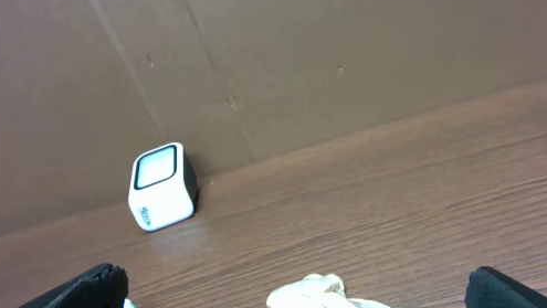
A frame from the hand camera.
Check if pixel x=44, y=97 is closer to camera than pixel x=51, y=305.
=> no
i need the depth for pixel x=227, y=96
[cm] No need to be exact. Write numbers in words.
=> sixty-one centimetres
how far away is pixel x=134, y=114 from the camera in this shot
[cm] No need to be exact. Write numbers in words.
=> sixty-five centimetres
